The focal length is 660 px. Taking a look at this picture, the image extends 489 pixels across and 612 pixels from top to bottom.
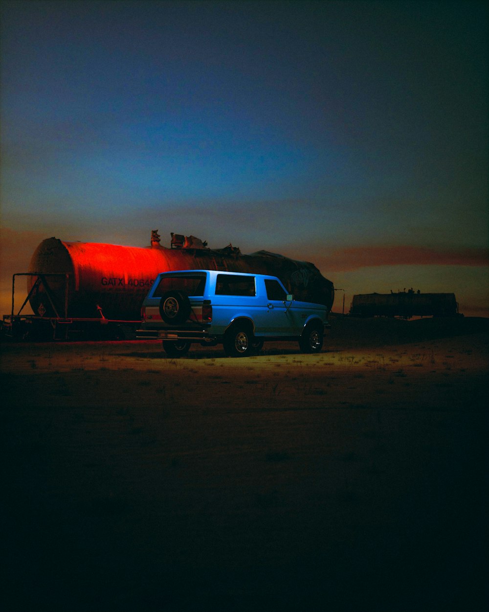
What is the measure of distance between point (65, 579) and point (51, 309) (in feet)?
66.4

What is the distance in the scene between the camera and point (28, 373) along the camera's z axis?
13.3 meters

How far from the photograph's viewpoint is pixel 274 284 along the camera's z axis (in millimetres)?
19422

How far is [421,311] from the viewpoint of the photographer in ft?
194

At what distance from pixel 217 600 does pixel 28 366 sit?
12.5m

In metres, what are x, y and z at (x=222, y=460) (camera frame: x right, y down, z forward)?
(-0.20, 1.41, 6.02)

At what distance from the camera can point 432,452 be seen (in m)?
6.42

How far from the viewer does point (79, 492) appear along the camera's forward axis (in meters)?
4.98

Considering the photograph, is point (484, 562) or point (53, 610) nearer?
point (53, 610)

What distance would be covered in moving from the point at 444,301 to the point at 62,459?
183ft

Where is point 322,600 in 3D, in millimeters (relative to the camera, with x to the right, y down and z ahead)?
(380, 1439, 3234)

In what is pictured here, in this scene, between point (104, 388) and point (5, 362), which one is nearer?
point (104, 388)

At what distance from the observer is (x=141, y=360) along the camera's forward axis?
1706cm

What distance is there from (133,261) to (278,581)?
21.0 meters

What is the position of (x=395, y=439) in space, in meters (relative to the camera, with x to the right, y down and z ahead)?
(1.60, 1.41, 7.00)

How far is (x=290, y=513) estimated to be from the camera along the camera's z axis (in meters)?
4.49

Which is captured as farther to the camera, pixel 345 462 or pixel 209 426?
pixel 209 426

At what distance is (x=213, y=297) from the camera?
17.1 m

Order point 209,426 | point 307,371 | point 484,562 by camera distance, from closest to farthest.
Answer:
point 484,562
point 209,426
point 307,371

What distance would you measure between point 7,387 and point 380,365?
8877 mm

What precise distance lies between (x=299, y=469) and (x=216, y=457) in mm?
871

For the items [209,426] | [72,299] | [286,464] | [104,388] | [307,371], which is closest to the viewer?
[286,464]

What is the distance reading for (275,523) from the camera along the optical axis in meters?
4.29
